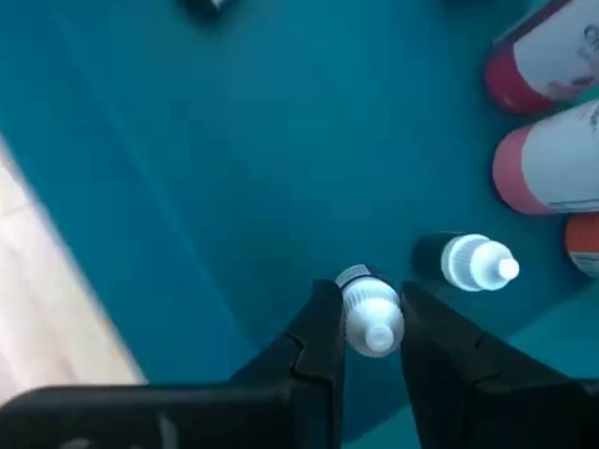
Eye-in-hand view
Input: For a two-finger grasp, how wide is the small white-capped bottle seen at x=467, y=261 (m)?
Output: Something like 0.019 metres.
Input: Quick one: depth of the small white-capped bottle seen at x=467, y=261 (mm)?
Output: The depth is 136 millimetres.
